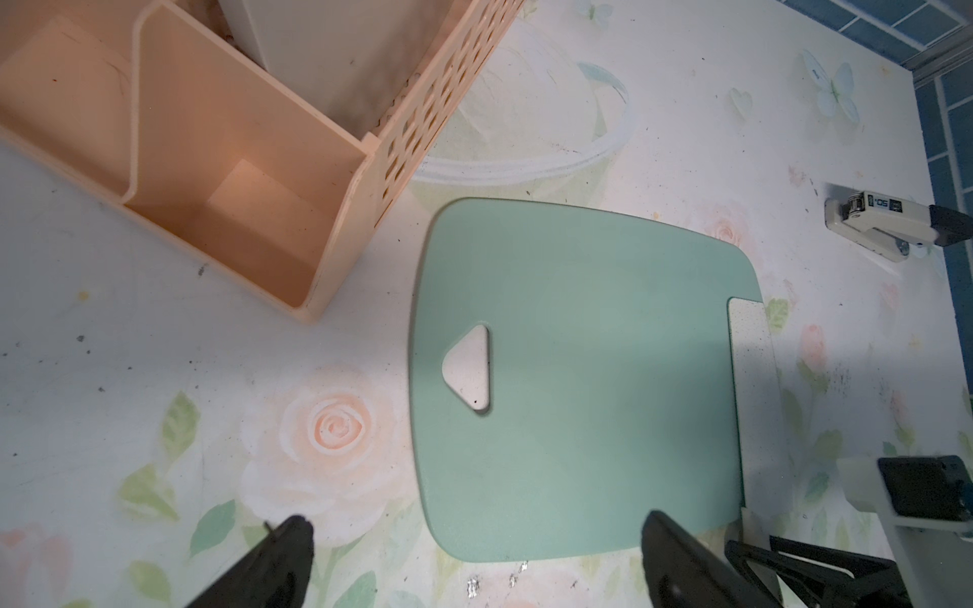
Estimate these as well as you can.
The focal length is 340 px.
The remaining forward travel before the fingers are even with the mint-green plastic cutting board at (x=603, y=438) is 13.0 cm.
The lateral shift required before the jaws line up with the mint-green plastic cutting board is 9.5 cm right.
